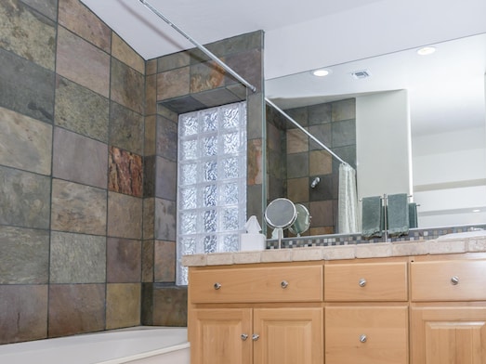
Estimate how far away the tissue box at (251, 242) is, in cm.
256.6
